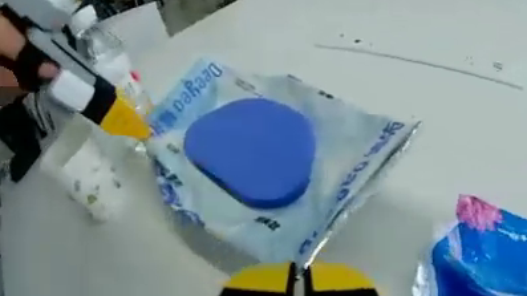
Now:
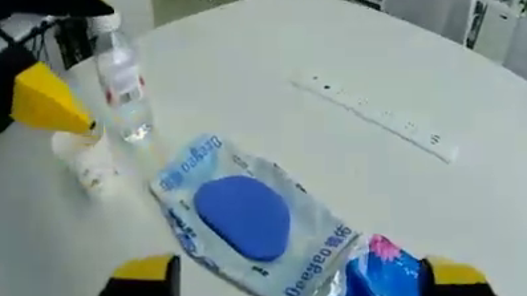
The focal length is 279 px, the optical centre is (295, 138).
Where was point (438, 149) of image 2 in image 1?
[504, 76]
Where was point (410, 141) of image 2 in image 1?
[470, 75]
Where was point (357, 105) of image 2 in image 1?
[395, 51]
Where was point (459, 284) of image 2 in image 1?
on the gripper
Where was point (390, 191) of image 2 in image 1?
[466, 136]
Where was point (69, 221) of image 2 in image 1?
[76, 253]
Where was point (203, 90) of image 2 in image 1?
hidden
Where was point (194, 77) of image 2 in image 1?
hidden
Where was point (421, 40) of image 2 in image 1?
out of view
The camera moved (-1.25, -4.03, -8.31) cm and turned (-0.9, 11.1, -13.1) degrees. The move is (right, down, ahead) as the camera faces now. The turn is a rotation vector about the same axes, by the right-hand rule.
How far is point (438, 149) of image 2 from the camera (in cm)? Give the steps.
In image 1: (504, 76)
Lens distortion: too large to triangulate
Depth ~ 37.8 cm
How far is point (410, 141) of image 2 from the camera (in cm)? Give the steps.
In image 1: (470, 75)
Lens distortion: too large to triangulate
Depth ~ 38.5 cm
